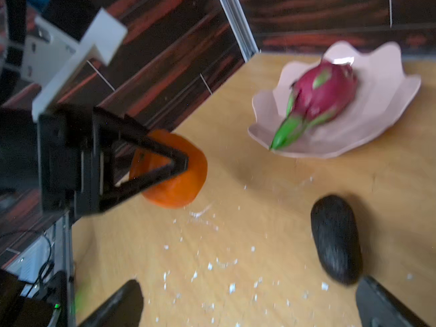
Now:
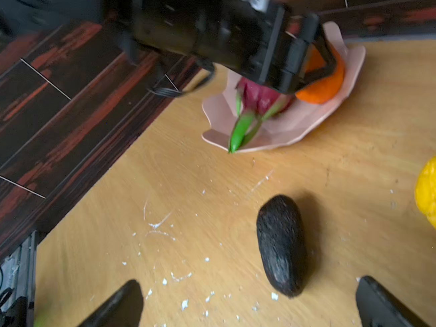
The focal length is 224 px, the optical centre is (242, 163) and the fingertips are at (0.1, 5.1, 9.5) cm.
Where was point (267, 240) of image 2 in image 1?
[324, 233]
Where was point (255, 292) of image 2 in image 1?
[304, 281]
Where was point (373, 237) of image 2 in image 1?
[422, 239]
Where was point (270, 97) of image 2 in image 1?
[321, 106]
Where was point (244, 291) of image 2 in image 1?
[293, 280]
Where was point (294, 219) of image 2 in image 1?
[350, 217]
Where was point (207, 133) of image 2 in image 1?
[252, 126]
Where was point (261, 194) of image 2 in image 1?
[306, 194]
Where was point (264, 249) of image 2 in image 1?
[321, 241]
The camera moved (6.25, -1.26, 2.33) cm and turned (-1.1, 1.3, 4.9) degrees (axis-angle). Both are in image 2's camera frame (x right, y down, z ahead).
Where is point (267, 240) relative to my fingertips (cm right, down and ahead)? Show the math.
Match in image 1: (324, 233)
Lens distortion: small
Without the rotation = (324, 233) rotated by (1.1, -1.3, -4.9) degrees = (323, 221)
Disparity in x = 323 - 267 = 56 px
Pixels from centre = 323 - 242 = 81 px
Depth = (focal length * move right - pixels from centre * move ahead) / disparity = (224 * 6.25 - 81 * 2.33) / 56 = (1400 - 188.73) / 56 = 1211.27 / 56 = 21.6 cm
Right of the camera ≈ 2.4 cm
Down from the camera ≈ 6.9 cm
Offset = (right, down, depth) - fingertips = (2.4, 6.9, 21.6) - (0.1, 5.1, 9.5) = (2.3, 1.8, 12.1) cm
If I closed now, would that point be between the fingertips? no
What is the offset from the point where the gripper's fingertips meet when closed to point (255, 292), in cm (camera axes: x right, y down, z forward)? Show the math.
Match in image 1: (304, 281)
Lens distortion: small
Without the rotation = (304, 281) rotated by (1.1, -1.3, -4.9) degrees = (307, 269)
Disparity in x = 307 - 255 = 52 px
Pixels from centre = 307 - 242 = 65 px
Depth = (focal length * move right - pixels from centre * move ahead) / disparity = (224 * 6.25 - 65 * 2.33) / 52 = (1400 - 151.45) / 52 = 1248.55 / 52 = 24.0 cm
Right of the camera ≈ 1.4 cm
Down from the camera ≈ 12.9 cm
Offset = (right, down, depth) - fingertips = (1.4, 12.9, 24.0) - (0.1, 5.1, 9.5) = (1.3, 7.8, 14.5) cm
If I closed now, would that point be between the fingertips? no
